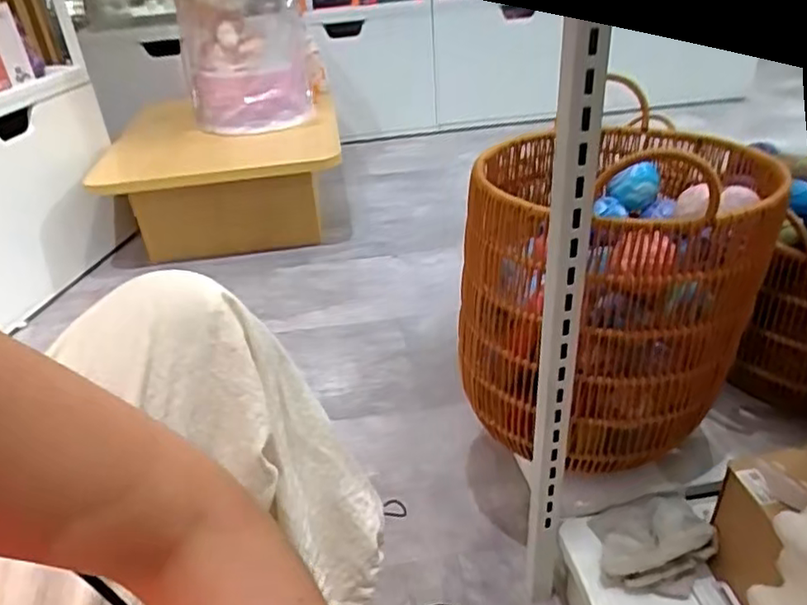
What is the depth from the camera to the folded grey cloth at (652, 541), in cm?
65.5
